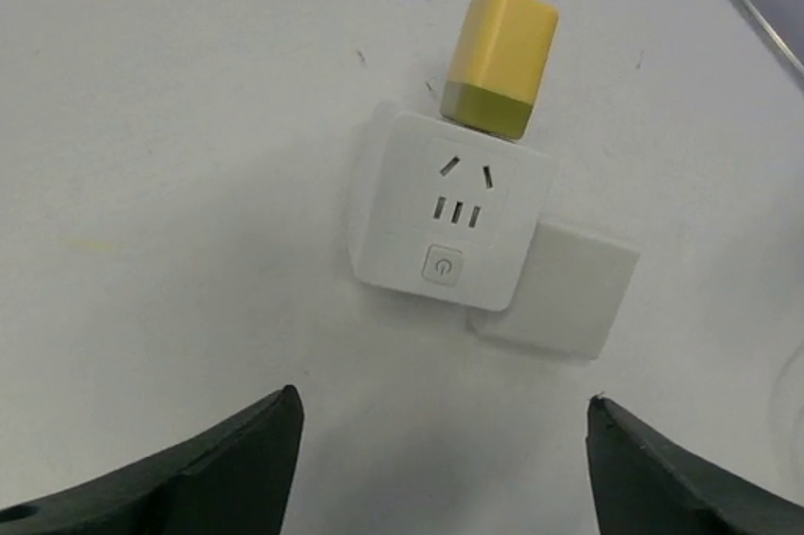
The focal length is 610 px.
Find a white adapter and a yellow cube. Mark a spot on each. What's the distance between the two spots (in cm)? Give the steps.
White adapter: at (446, 197), depth ≈ 20.6 cm
Yellow cube: at (509, 27), depth ≈ 20.2 cm
Difference across the image ≈ 6.0 cm
Depth difference = 20.6 - 20.2 = 0.4 cm
Total distance = √(difference across the image² + depth difference²) = √(6.0² + 0.4²) = 6.0 cm
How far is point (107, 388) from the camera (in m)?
0.212
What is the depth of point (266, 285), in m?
0.244
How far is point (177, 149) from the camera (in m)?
0.248
